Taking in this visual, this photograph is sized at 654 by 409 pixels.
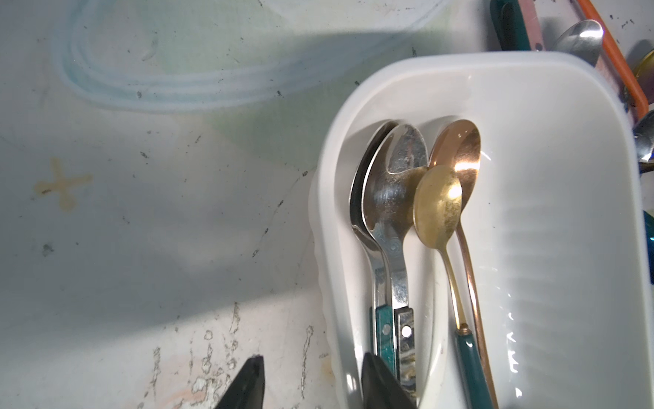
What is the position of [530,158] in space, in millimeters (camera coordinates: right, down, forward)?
(121, -25, 157)

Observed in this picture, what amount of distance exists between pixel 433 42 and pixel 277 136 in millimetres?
125

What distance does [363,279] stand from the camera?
146 millimetres

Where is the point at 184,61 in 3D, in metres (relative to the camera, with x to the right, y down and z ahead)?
(-0.078, -0.072, 0.134)

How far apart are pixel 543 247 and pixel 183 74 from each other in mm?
231

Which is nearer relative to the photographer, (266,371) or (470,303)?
(266,371)

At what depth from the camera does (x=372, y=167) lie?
0.123 m

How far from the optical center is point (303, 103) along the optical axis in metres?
0.151

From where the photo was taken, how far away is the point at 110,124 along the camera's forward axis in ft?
0.405

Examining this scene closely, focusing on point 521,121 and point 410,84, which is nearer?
point 410,84

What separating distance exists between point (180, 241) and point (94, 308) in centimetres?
5.1

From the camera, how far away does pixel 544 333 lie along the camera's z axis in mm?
161

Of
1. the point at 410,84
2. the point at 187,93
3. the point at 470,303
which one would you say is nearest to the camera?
the point at 410,84

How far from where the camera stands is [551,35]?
8.31 inches

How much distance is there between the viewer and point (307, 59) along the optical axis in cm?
15.3

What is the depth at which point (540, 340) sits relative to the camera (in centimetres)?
16.3

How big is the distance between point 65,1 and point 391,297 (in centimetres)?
21.5

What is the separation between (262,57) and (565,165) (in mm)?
179

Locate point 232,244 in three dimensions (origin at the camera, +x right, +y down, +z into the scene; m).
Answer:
(-0.054, 0.021, 0.137)

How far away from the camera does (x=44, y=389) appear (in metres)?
0.110

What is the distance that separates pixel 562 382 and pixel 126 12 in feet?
1.035

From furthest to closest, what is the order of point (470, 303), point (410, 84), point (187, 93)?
point (470, 303) → point (187, 93) → point (410, 84)

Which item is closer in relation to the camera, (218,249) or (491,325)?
(218,249)
